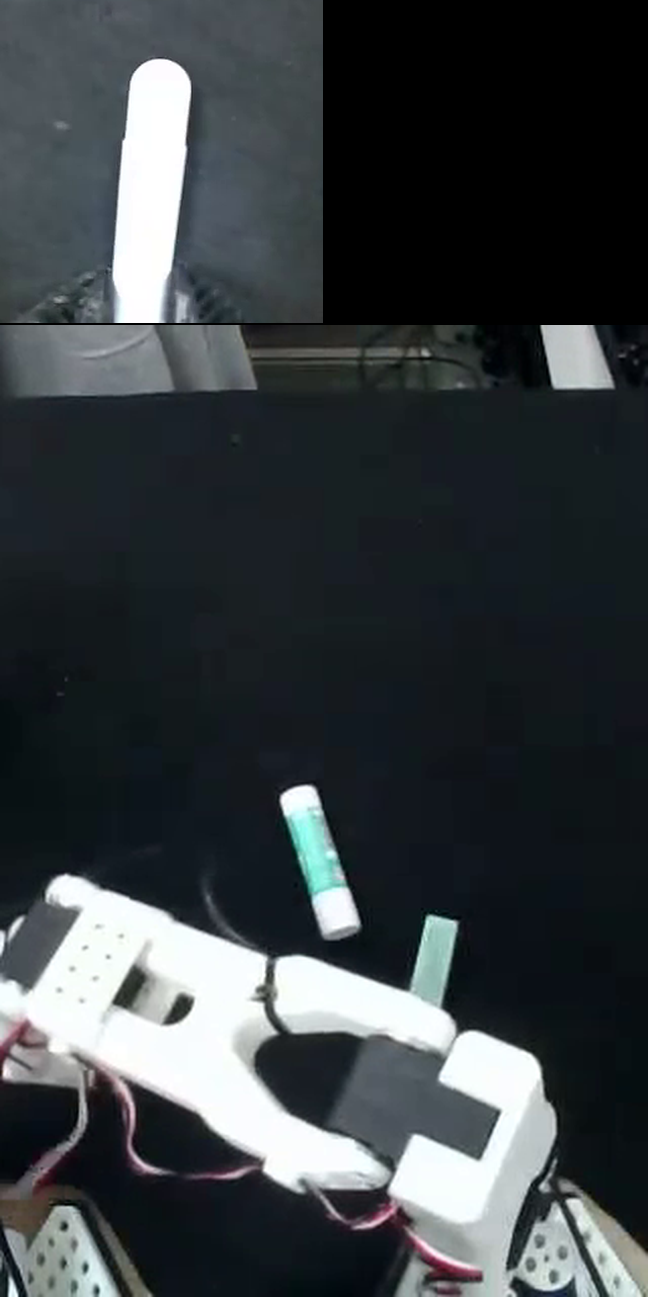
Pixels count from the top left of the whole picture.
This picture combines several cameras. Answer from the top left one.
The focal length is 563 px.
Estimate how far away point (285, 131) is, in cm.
11.8
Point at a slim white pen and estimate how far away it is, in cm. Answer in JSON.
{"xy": [149, 196], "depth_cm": 12.5}
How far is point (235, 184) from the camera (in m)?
0.124
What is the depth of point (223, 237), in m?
0.129
